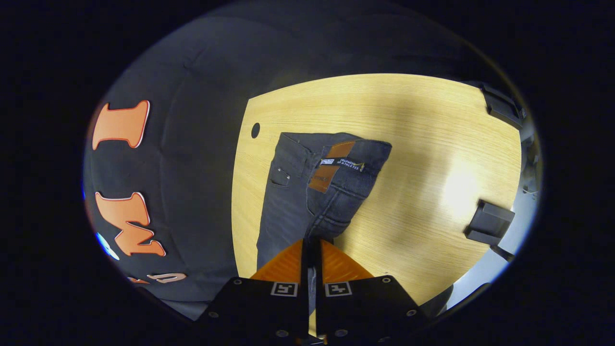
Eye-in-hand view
In camera coordinates, the point at (395, 205) has a depth of 18.1 cm.
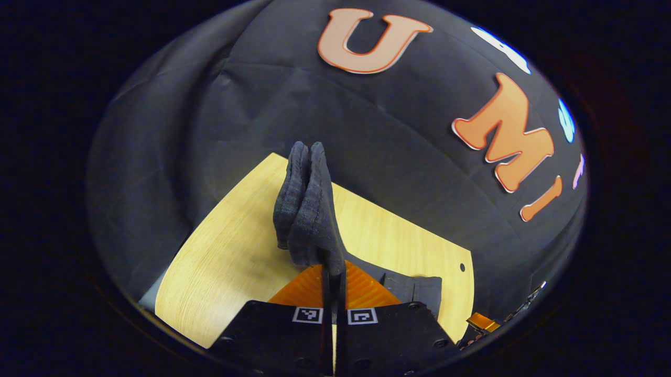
In camera coordinates, the point at (422, 234) has a depth of 62.8 cm.
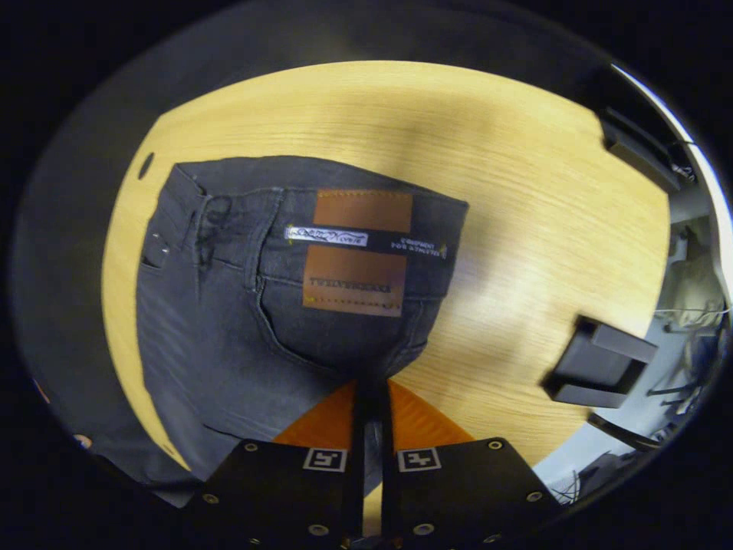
In camera coordinates, the point at (428, 413) has a depth of 9.4 cm.
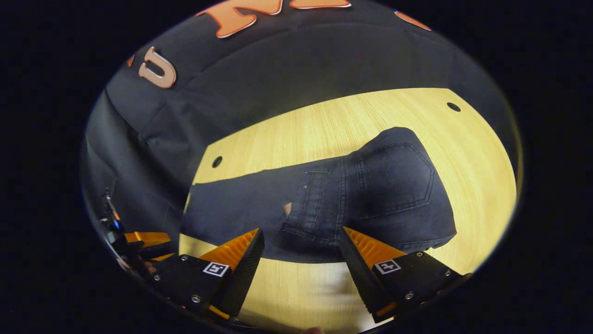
In camera coordinates, the point at (358, 124) has a depth of 32.0 cm.
